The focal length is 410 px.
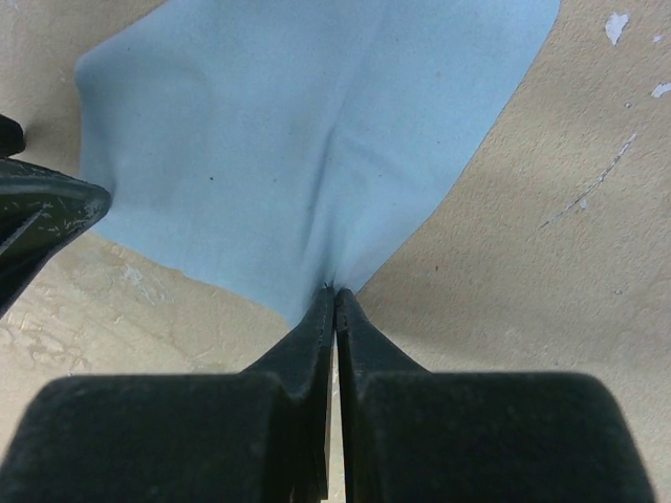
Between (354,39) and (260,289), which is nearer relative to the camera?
(354,39)

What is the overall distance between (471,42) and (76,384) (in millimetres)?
125

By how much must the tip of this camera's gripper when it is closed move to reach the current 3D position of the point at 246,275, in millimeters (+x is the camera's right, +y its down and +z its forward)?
(-35, -9, 7)

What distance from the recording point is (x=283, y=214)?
145mm

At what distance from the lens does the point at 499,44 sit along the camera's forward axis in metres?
0.116

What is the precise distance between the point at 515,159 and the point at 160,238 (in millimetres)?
130

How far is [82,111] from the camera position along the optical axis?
148 millimetres

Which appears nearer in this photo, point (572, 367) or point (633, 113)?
point (633, 113)

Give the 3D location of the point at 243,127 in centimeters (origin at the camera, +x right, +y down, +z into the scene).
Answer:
(-3.3, -4.4, 13.8)

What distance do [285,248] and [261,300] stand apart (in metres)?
0.025

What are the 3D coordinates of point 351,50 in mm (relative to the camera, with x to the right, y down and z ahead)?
(3, -63, 124)

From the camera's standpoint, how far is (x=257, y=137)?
0.138 meters

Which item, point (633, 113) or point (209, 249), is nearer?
point (633, 113)

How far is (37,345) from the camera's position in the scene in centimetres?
19.4

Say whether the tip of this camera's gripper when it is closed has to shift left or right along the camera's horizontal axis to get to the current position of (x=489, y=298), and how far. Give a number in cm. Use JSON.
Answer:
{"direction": "right", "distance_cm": 5.1}

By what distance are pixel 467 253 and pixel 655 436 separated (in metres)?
0.096

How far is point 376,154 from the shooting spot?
132mm

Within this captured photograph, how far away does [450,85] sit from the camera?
0.122m

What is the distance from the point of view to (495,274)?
0.138 metres

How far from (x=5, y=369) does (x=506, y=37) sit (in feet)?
0.858

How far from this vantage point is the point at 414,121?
12.7cm

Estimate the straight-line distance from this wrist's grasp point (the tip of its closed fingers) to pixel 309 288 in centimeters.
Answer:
1.2

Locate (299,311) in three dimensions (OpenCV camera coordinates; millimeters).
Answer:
(-16, 21, 156)

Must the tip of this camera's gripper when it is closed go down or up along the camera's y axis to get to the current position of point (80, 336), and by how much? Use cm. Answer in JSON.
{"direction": "down", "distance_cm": 2.1}

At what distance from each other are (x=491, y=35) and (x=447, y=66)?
0.56 inches
